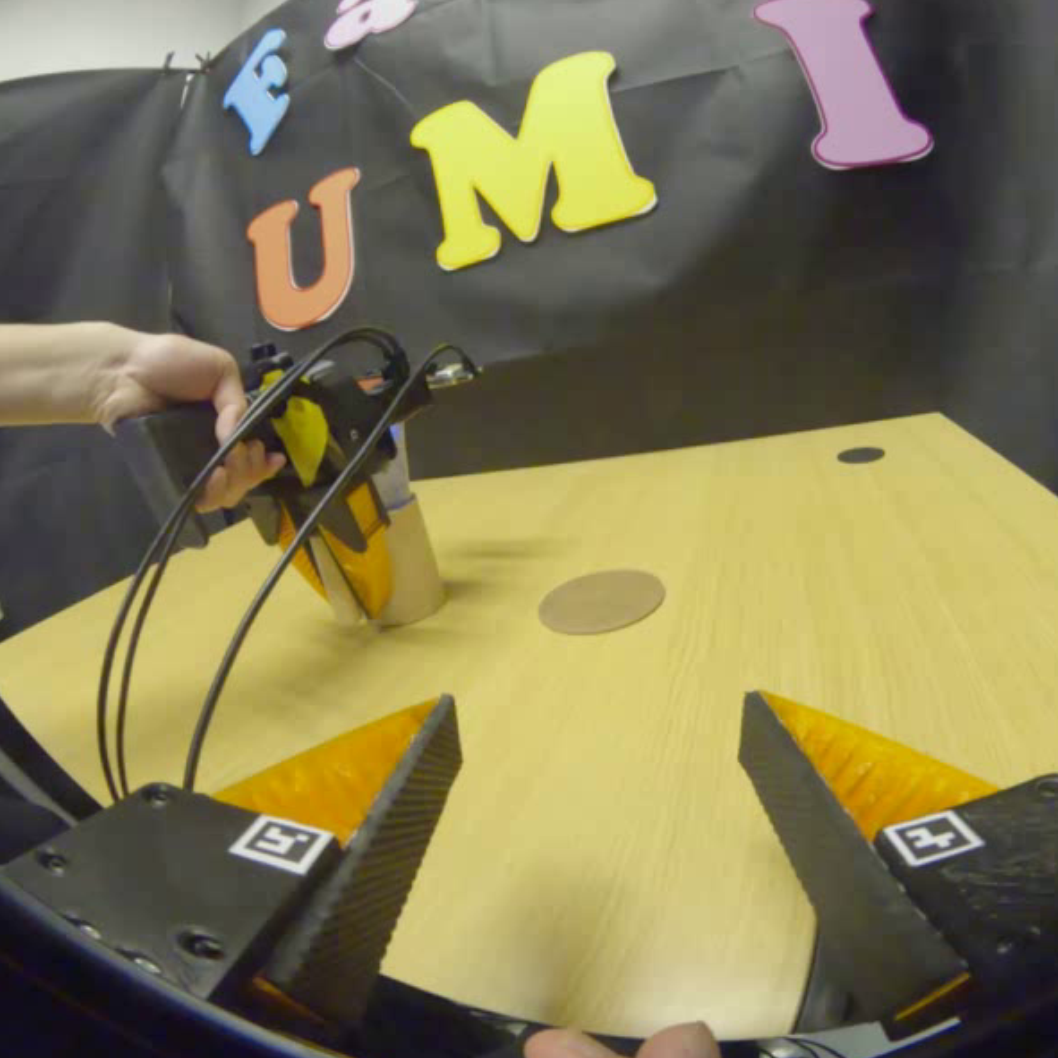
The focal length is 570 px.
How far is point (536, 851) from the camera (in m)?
0.183
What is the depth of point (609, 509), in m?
0.614
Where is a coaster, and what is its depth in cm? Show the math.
Location: (600, 600)
Edge pixels: (539, 617), (663, 586)
Span in pixels = √((663 − 539)² + (617 − 586)²) = 128 px
True span ≈ 9.5 cm
Distance from the camera = focal length × true span ÷ span in pixels = 570 × 9.5 ÷ 128 = 42.3 cm
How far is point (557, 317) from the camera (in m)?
0.776
